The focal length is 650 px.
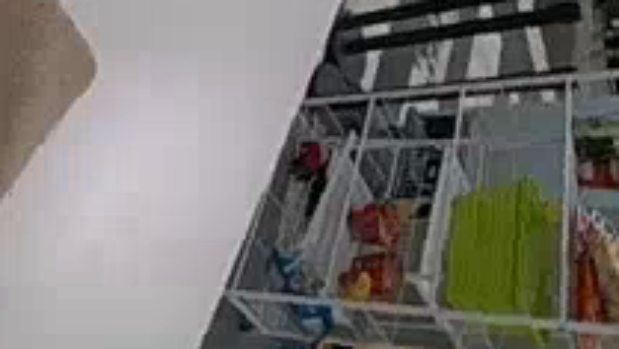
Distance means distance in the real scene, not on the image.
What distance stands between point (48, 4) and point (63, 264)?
0.578ft

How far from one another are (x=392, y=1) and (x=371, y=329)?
6.427 feet

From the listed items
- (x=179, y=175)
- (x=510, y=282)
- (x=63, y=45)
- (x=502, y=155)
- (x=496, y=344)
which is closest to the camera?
(x=63, y=45)

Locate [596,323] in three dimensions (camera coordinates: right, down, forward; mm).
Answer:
(591, 308, 1468)

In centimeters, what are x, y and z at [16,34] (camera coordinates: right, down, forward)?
(-17.0, -8.1, 34.8)

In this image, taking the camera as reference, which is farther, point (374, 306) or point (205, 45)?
point (374, 306)

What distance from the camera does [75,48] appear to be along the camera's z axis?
0.39 metres

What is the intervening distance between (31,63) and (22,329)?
17.1 cm

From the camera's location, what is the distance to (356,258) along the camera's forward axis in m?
1.82

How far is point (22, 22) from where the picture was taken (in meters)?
0.35

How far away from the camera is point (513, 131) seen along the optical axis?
2.15 meters

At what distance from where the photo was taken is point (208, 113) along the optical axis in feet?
1.89

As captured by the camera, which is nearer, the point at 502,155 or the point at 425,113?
the point at 502,155

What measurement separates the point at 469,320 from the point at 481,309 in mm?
47

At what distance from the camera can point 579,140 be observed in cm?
179.4

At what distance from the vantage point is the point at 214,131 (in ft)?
1.91

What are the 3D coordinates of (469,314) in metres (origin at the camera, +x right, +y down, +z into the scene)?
(0.345, 0.308, 1.519)

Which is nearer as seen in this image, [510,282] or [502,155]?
[510,282]

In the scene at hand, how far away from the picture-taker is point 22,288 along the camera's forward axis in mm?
398

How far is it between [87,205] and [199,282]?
0.15 meters

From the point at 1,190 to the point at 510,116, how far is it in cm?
204.7

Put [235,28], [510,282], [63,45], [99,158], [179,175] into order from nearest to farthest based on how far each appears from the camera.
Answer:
1. [63,45]
2. [99,158]
3. [179,175]
4. [235,28]
5. [510,282]

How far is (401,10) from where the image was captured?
2242 mm
